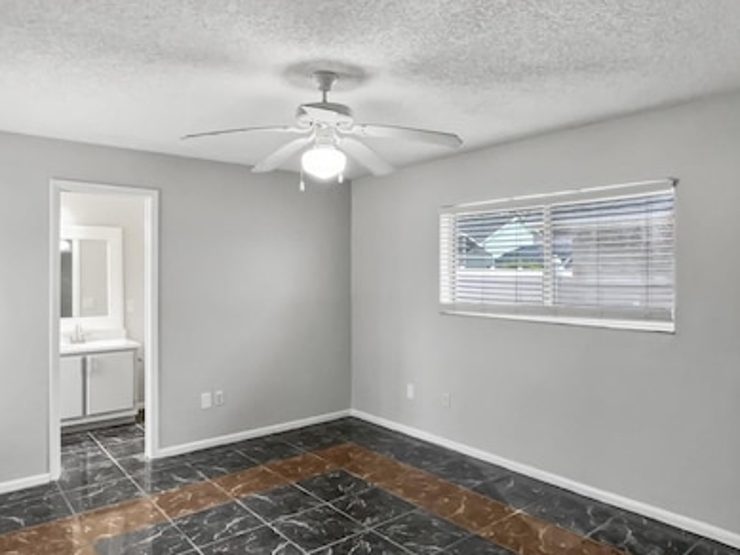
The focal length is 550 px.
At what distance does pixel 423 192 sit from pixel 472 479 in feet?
7.91

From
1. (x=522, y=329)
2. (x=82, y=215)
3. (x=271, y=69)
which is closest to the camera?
(x=271, y=69)

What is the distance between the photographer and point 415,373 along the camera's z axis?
4.89m

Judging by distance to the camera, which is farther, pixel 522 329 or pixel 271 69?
pixel 522 329

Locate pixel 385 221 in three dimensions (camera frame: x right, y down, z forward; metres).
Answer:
(0.15, -0.50, 5.22)

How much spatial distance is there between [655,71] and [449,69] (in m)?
0.98

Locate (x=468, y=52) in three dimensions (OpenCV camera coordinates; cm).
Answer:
(43, -97, 252)

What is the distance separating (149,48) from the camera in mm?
2489

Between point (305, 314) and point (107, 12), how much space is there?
3.39 meters

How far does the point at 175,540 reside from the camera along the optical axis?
2944mm

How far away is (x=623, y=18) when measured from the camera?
7.17ft

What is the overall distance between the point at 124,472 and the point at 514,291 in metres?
3.21

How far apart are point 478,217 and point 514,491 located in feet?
6.86

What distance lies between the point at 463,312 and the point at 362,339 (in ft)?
4.50

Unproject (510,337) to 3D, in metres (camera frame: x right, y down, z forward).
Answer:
(1.05, 0.46, 4.08)

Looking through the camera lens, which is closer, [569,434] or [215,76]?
[215,76]

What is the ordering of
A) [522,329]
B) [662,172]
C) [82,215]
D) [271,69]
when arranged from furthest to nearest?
[82,215] → [522,329] → [662,172] → [271,69]

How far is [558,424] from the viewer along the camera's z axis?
12.2 feet

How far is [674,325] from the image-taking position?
3164 millimetres

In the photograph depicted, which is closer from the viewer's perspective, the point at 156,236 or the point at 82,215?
the point at 156,236

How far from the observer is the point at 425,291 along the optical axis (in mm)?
4802

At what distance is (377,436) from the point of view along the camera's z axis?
16.0ft

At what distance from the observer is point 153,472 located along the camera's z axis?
401 centimetres
